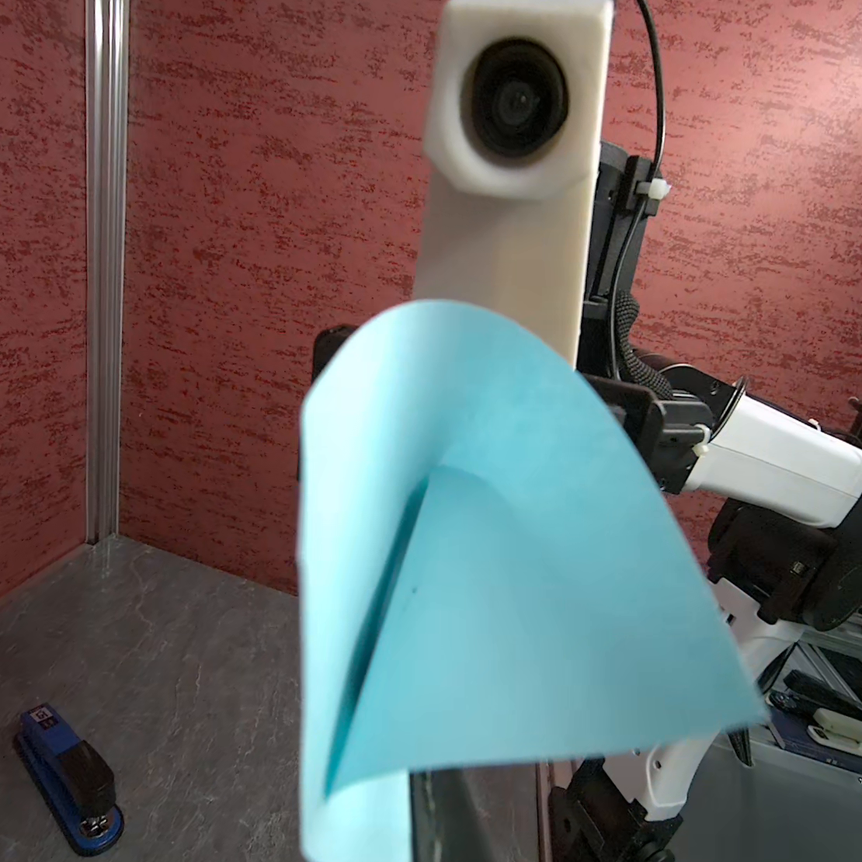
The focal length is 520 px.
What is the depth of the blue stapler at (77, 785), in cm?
49.4
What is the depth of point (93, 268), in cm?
72.7
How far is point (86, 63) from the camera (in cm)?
64.2
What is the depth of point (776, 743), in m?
0.758
